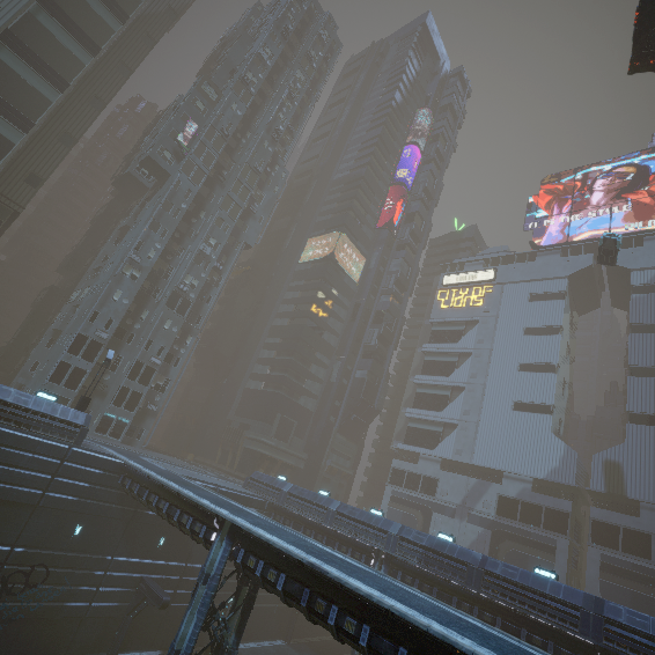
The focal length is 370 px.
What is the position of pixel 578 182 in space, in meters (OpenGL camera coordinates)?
(42.49, 24.46, -63.30)

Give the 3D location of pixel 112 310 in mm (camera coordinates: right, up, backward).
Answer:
(-22128, 1654, -38670)

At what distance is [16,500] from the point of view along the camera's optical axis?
70.4ft

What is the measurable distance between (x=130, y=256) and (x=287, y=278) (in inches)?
1309

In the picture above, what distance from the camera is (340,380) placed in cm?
6266

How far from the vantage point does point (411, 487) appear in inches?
2110

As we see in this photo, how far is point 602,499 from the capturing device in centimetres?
4303

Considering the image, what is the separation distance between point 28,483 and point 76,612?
9401 millimetres

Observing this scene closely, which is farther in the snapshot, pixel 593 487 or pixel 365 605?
pixel 593 487

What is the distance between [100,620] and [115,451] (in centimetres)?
1107

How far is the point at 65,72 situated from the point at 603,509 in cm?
7318

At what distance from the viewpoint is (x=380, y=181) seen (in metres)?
78.4

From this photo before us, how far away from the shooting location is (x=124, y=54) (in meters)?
46.0

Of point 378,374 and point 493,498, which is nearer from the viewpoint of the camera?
point 493,498

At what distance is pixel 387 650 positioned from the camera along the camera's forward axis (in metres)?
10.8

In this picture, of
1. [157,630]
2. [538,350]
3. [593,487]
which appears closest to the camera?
[157,630]

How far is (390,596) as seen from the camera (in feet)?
39.7

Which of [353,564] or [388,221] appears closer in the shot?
[353,564]

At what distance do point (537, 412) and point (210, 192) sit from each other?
5222 cm

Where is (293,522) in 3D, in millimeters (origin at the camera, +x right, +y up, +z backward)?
(-3048, -17635, -32681)

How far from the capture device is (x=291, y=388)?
57.9m

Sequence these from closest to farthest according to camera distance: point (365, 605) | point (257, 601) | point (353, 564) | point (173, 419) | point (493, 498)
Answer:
point (365, 605) → point (353, 564) → point (257, 601) → point (493, 498) → point (173, 419)

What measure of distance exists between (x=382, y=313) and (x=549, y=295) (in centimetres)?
2673
